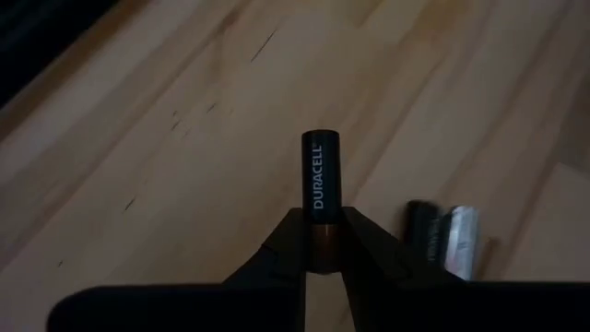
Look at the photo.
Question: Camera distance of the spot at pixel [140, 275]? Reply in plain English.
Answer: From the viewpoint of this photo, the spot at pixel [140, 275] is 127 mm away.

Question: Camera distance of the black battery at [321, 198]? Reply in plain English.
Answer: From the viewpoint of this photo, the black battery at [321, 198] is 97 mm away.

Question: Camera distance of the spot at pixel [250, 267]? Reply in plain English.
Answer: From the viewpoint of this photo, the spot at pixel [250, 267] is 63 mm away.

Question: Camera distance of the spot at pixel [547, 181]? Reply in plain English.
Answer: From the viewpoint of this photo, the spot at pixel [547, 181] is 138 mm away.

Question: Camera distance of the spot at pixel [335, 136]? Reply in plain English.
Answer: From the viewpoint of this photo, the spot at pixel [335, 136] is 103 mm away.

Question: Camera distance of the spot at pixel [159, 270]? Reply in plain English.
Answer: From the viewpoint of this photo, the spot at pixel [159, 270] is 128 mm away.

